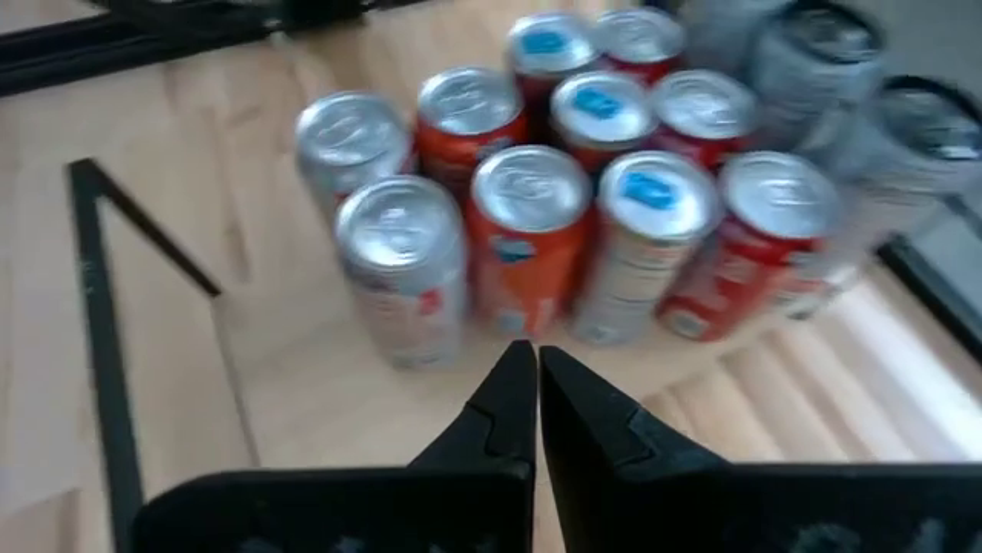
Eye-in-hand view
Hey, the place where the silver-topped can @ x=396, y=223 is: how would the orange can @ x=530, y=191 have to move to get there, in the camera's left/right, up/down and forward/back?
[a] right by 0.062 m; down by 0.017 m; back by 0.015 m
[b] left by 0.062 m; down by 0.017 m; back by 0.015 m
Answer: b
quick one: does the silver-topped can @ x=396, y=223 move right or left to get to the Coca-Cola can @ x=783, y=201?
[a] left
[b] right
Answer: b
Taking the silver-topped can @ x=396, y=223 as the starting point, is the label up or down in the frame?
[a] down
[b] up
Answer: b
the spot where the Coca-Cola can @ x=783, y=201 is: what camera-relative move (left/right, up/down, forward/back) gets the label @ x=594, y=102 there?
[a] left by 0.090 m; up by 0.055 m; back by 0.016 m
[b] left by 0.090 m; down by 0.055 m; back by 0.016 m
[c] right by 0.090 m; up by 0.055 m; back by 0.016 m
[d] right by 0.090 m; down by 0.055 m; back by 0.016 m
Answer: d
